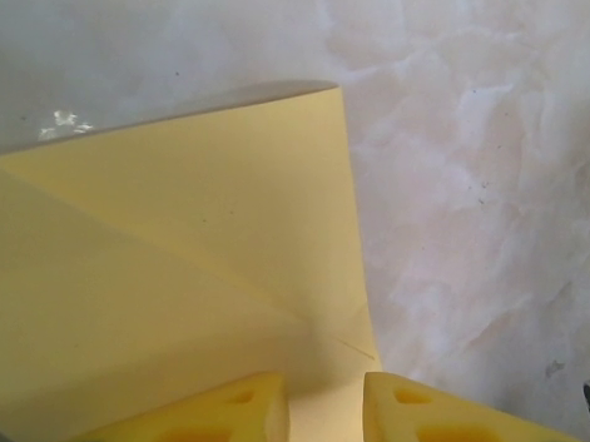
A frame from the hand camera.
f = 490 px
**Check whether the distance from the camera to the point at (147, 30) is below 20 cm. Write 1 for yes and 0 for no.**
1

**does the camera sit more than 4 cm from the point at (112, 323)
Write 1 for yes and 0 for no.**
1

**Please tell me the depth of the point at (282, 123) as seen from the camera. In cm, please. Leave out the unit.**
8.2

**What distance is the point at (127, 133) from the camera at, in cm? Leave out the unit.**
6.9

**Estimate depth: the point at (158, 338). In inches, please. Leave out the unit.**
3.0

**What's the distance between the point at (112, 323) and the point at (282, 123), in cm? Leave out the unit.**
4.0

